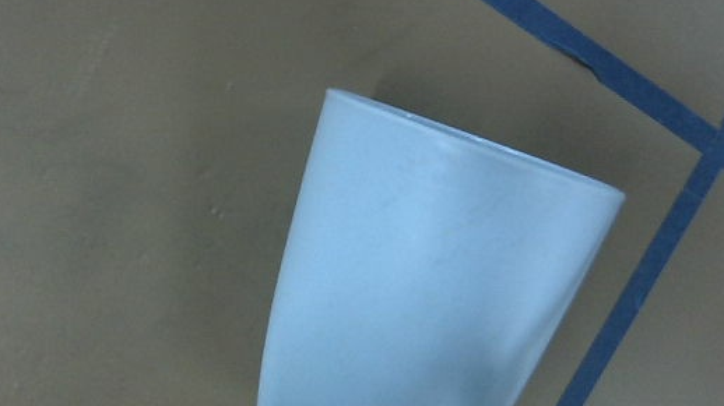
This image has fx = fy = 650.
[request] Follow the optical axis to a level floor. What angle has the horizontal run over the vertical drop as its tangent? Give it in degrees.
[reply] 15
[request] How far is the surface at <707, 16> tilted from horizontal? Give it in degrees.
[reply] 0
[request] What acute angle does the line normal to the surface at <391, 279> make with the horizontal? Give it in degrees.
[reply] 71
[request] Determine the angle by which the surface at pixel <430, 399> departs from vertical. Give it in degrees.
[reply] 81
